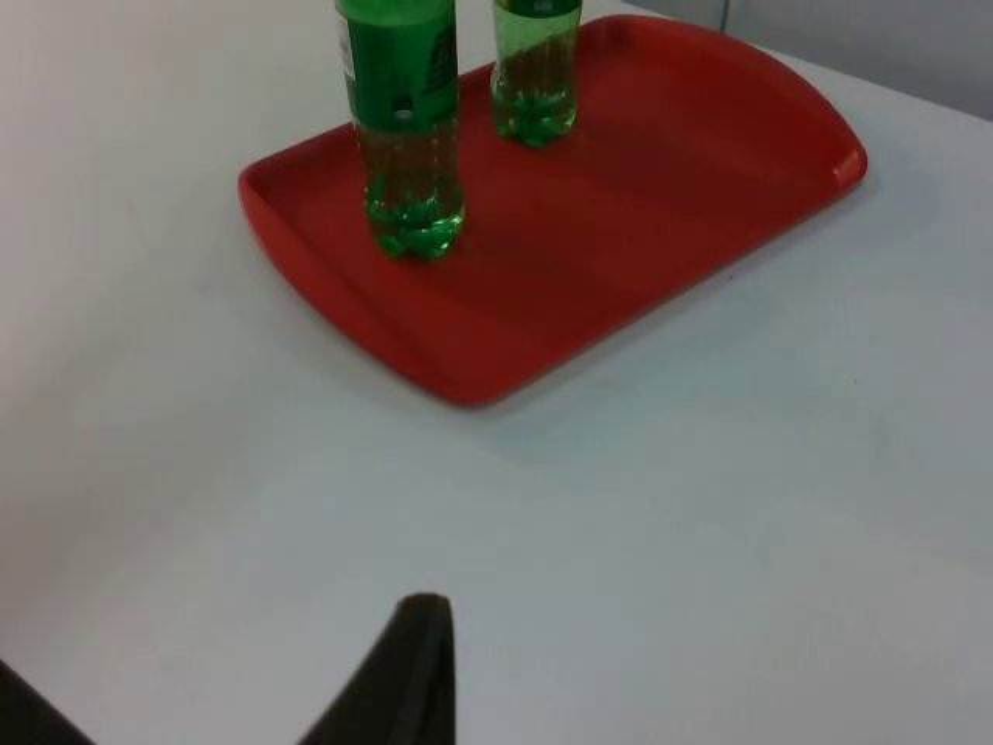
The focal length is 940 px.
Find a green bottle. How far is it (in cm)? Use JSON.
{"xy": [397, 42], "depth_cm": 47.0}
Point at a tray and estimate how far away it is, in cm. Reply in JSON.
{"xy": [702, 148], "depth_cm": 65.5}
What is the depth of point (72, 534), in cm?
46.2
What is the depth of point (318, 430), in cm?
50.2
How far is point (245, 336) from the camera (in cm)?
54.8
